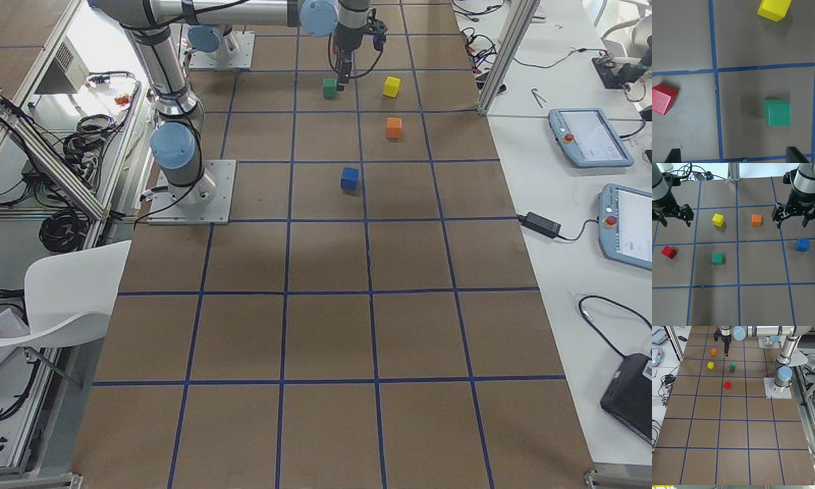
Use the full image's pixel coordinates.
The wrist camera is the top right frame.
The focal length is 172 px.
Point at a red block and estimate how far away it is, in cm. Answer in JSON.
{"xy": [661, 98], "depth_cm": 37.4}
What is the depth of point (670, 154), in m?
0.134
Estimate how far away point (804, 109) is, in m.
0.428
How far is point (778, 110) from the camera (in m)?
0.377
